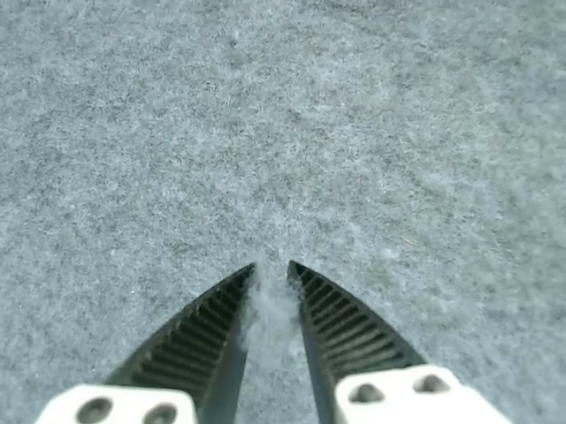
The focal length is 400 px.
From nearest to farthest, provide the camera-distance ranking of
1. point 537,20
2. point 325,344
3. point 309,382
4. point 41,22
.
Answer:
1. point 325,344
2. point 309,382
3. point 537,20
4. point 41,22

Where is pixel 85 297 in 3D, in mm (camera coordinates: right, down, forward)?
(-82, 36, 167)

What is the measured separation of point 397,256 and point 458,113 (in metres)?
0.067

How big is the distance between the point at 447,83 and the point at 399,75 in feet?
0.066

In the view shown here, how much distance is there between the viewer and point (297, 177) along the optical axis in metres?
0.170

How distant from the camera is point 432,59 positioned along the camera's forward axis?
176 mm

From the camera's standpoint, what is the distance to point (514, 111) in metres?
0.164

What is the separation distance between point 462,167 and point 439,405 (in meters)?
0.113

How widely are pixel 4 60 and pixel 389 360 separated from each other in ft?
0.790

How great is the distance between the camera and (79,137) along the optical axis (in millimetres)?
191

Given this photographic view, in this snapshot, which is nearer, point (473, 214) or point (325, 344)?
point (325, 344)

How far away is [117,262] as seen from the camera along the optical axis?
170 mm

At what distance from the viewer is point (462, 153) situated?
162 mm

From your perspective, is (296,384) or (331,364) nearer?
(331,364)

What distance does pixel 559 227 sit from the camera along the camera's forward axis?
14.9cm

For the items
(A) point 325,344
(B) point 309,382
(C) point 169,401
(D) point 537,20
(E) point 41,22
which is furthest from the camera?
(E) point 41,22

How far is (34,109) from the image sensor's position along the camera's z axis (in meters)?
0.200

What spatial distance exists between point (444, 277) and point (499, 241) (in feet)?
0.082

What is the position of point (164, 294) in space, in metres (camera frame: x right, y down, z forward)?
(-0.048, 0.034, 0.163)

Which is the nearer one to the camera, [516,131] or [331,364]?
[331,364]

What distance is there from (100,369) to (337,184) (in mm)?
120

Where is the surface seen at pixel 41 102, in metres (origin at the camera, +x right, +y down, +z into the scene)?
(-0.121, -0.055, 0.200)

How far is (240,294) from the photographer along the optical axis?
0.121 metres
